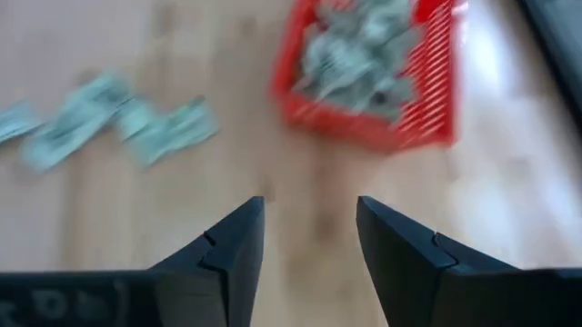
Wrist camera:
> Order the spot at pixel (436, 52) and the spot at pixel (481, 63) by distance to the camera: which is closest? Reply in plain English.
Checking the spot at pixel (436, 52) against the spot at pixel (481, 63), the one with less depth is the spot at pixel (436, 52).
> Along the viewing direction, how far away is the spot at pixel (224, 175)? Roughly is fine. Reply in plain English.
From where the picture was taken, the spot at pixel (224, 175) is about 202 mm away.
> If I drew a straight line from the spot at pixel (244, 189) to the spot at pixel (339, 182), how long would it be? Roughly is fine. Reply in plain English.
The spot at pixel (244, 189) and the spot at pixel (339, 182) are 68 mm apart.
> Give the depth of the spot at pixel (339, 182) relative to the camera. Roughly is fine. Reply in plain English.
Seen from the camera, the spot at pixel (339, 182) lies at a depth of 213 mm.
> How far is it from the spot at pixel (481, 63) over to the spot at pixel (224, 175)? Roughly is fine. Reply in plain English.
The straight-line distance between the spot at pixel (481, 63) and the spot at pixel (224, 175) is 256 mm.
